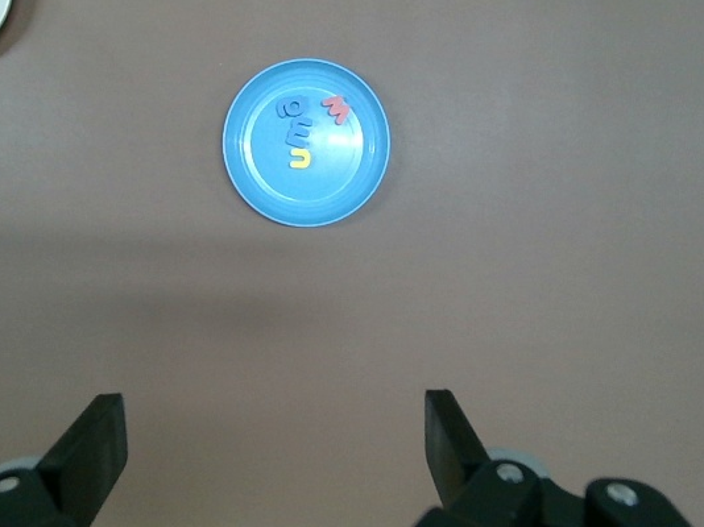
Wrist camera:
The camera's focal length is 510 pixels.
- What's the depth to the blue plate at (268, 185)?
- Roughly 623mm.
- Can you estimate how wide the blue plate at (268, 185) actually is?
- Something like 200mm.
